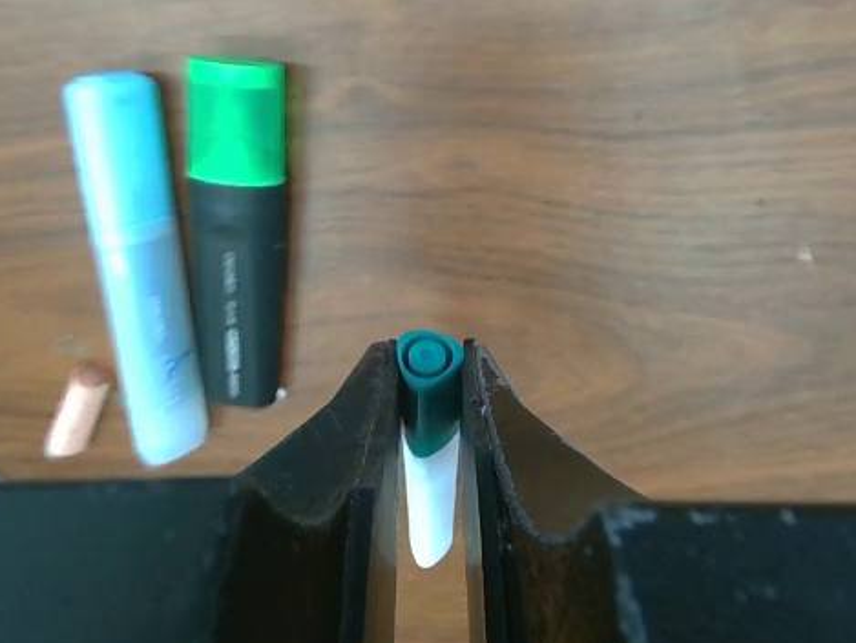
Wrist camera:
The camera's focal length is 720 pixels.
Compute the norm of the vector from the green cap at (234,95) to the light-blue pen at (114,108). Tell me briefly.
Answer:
It comes to 3.3 cm.
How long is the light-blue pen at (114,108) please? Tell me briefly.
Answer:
I'd put the light-blue pen at (114,108) at 11.7 cm.
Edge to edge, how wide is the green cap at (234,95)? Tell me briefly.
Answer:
Best guess: 2.5 cm.
